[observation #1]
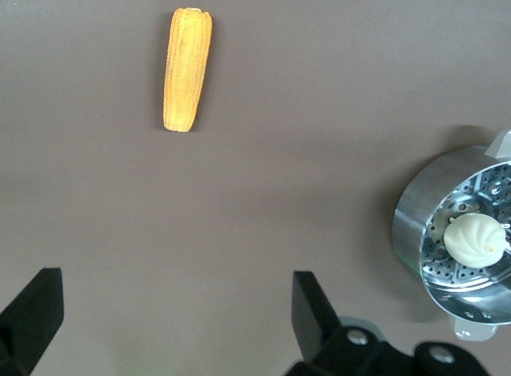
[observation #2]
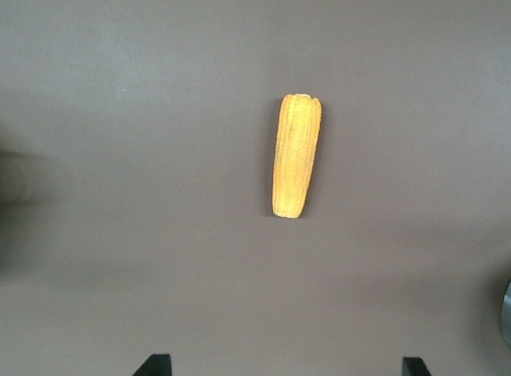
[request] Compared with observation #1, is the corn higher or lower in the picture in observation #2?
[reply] lower
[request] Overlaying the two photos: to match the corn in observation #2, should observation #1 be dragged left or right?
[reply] right
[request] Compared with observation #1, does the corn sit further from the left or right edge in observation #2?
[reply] left
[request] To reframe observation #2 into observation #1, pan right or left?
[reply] right
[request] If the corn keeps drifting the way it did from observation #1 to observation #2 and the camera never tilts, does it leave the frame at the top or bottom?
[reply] bottom
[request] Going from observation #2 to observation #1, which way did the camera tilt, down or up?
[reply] down
